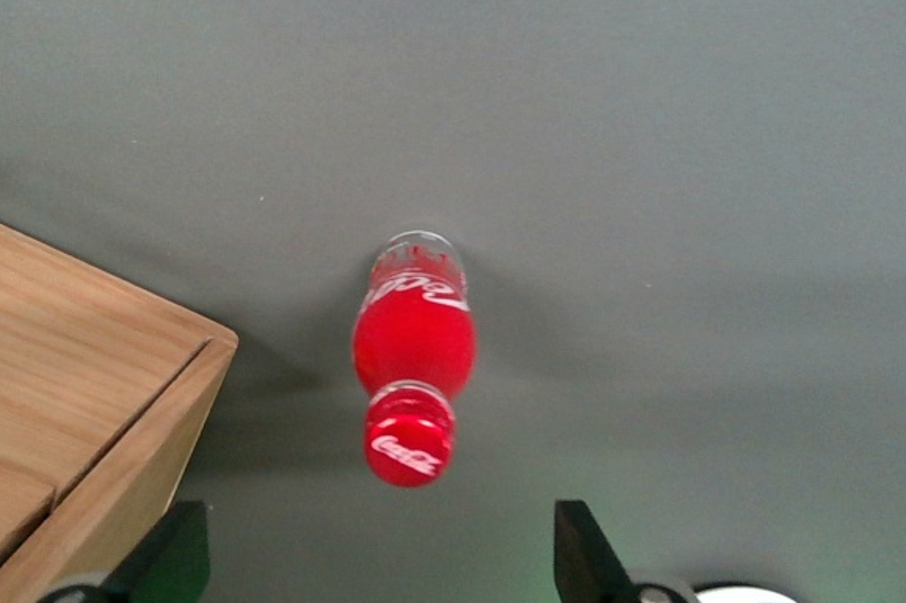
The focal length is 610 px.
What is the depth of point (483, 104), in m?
0.322
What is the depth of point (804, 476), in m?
0.405
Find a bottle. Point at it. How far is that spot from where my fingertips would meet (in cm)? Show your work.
Where the fingertips would meet: pixel (373, 513), depth ≈ 15.5 cm
Bottle: pixel (413, 337), depth ≈ 22.5 cm
Ahead = object depth − fingertip depth = 22.5 − 15.5 = 7.0 cm
Right of the fingertips ≈ 1.0 cm
Down from the fingertips ≈ -4.2 cm
Straight-line distance = √(ahead² + right² + down²) = √(7.0² + 1.0² + (-4.2)²) = 8.2 cm
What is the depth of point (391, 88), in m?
0.319
